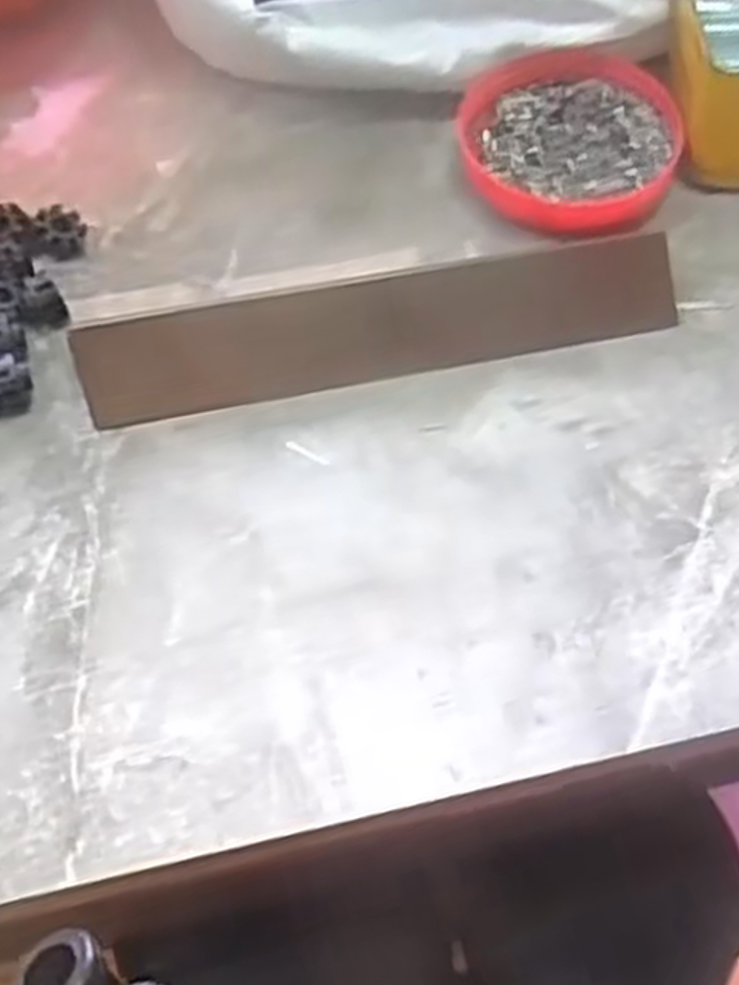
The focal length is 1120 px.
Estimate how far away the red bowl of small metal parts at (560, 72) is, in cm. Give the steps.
Opposite edges: (457, 142), (685, 142)
Real span ≈ 9.6 cm
Span in the image = 685 − 457 = 228 px
Distance from the camera = focal length × real span / span in the image = 1120 × 9.6 / 228 = 47.2 cm
